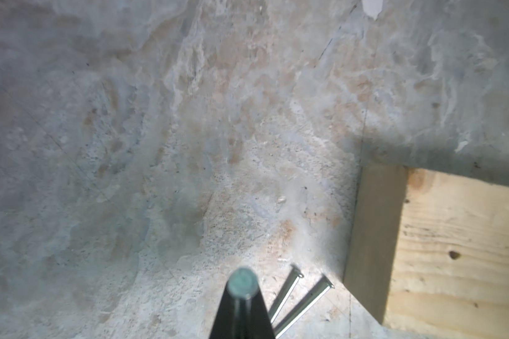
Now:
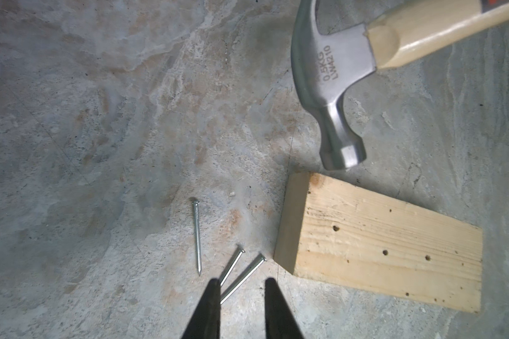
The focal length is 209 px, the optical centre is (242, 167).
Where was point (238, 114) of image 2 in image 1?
[283, 86]
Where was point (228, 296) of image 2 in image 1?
[285, 330]
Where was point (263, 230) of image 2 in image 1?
[327, 245]
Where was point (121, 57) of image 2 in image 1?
[124, 33]
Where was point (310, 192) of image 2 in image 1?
[408, 200]
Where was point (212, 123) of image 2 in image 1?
[248, 105]
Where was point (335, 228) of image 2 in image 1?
[453, 255]
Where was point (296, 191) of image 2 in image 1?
[380, 194]
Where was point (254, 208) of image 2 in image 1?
[313, 216]
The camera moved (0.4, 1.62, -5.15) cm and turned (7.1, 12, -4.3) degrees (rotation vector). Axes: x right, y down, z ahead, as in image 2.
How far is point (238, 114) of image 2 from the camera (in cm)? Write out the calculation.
Match in image 1: (283, 86)
Lens distortion: small
Corrected for the turn = (283, 86) rotated by (-7.1, -12, 4.3) degrees = (243, 117)
Shift in x = 243 - 238 = 5 px, too small to triangulate
Depth by eye ≈ 20.3 cm
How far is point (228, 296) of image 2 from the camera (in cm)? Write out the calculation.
Match in image 1: (285, 330)
Lens distortion: small, but non-square pixels can throw off triangulation
Depth by eye ≈ 17.9 cm
